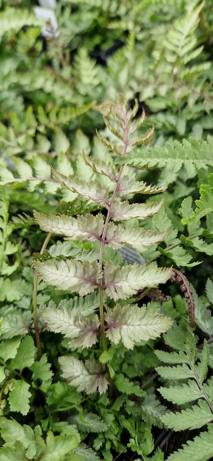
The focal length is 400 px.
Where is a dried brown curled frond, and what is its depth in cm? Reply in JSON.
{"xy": [186, 292], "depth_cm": 36.1}
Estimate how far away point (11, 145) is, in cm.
52.8
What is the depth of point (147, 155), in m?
0.385
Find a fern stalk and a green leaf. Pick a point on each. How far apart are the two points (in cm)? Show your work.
Fern stalk: at (101, 250), depth ≈ 34.9 cm
Green leaf: at (132, 237), depth ≈ 34.0 cm
Offset across the image ≈ 2.9 cm
Depth offset = 34.9 - 34.0 = 0.9 cm
Straight-line distance = √(offset across the image² + depth offset²) = √(2.9² + 0.9²) = 3.0 cm
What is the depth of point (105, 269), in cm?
34.1
